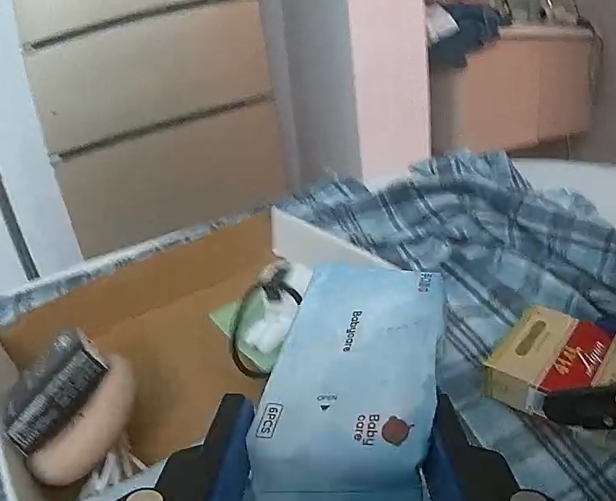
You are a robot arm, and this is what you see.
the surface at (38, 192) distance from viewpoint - 1.43 meters
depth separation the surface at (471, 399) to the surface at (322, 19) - 1.06 meters
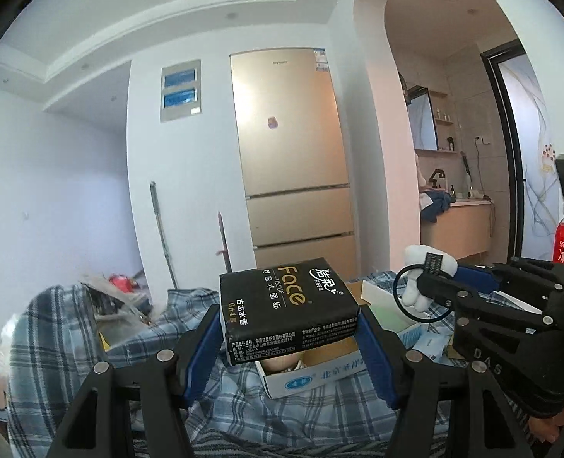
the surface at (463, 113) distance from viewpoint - 1.55 meters
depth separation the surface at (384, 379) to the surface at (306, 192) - 1.08 meters
